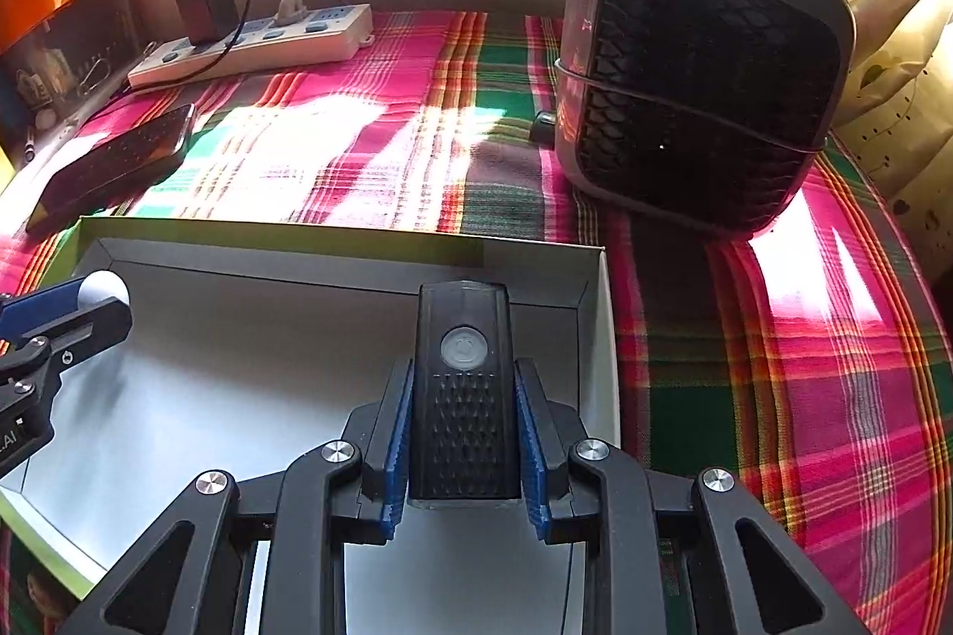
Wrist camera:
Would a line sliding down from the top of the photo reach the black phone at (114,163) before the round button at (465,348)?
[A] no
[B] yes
B
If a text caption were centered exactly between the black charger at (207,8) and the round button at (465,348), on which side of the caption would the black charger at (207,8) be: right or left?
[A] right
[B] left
B
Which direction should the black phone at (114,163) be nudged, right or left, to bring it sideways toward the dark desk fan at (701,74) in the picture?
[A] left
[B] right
B
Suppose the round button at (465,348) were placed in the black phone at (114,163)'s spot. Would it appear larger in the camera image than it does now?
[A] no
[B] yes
A
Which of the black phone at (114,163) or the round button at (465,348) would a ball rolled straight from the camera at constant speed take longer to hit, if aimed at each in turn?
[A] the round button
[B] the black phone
B
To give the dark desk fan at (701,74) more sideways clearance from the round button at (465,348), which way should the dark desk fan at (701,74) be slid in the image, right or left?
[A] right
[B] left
A
